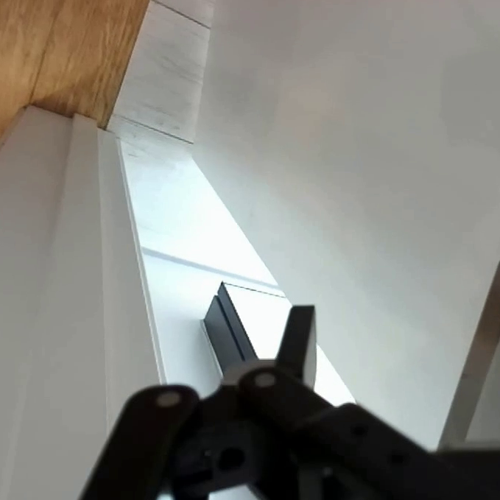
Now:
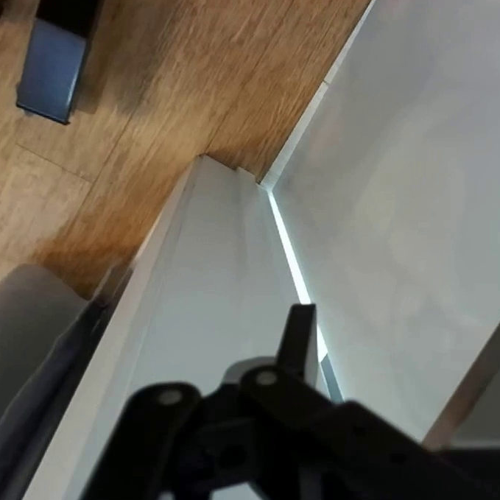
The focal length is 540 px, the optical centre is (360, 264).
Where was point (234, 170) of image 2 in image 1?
[70, 118]
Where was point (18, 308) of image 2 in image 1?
out of view
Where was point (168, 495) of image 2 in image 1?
on the gripper
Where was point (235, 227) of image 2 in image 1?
[56, 185]
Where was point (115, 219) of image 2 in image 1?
out of view
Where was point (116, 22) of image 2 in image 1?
out of view
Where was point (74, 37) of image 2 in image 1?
out of view
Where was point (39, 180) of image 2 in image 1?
out of view
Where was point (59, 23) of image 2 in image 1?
out of view
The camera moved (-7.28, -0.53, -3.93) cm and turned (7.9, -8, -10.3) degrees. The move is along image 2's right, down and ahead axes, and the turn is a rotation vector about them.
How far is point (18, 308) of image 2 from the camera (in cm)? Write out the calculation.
Match in image 1: out of view, so can't triangulate
Estimated depth ≈ 85.5 cm
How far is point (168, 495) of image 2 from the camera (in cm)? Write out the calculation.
Match in image 1: it moves with the camera, so can't triangulate
Estimated depth ≈ 8.7 cm
